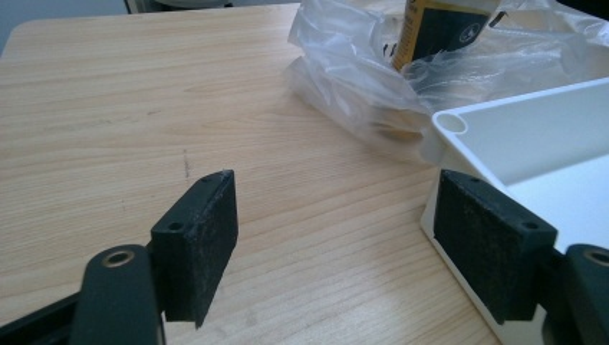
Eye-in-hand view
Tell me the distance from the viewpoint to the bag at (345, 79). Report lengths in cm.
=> It's roughly 20 cm from the lens.
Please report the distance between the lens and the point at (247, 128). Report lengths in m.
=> I'd estimate 0.27 m.
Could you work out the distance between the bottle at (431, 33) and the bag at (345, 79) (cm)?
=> ~6 cm
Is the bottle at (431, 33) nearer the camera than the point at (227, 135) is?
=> yes
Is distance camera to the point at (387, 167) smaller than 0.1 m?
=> no
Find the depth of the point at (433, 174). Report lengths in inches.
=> 10 in from the camera.
